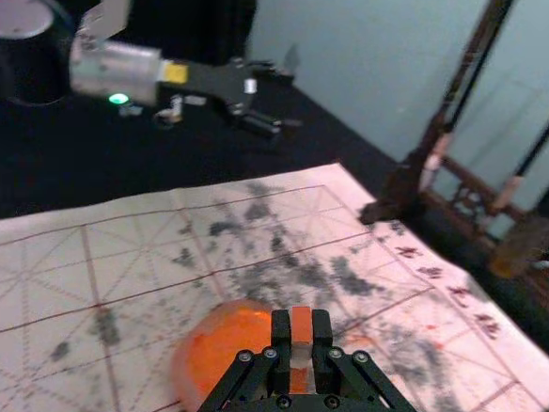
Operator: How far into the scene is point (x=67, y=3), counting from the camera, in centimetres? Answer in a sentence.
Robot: The camera is separated from point (x=67, y=3) by 84.7 cm.
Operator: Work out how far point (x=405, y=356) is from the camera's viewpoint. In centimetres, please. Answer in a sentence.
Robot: Point (x=405, y=356) appears at a camera distance of 30.4 cm.
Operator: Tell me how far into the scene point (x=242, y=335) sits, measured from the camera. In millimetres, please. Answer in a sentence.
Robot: Measured from the camera, point (x=242, y=335) is 286 mm away.
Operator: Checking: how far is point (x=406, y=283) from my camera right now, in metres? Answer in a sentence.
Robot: The camera is separated from point (x=406, y=283) by 0.375 m.
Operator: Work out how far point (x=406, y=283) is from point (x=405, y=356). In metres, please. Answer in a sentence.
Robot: The vector from point (x=406, y=283) to point (x=405, y=356) has a length of 0.089 m.
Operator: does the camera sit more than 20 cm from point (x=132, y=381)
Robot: Yes.
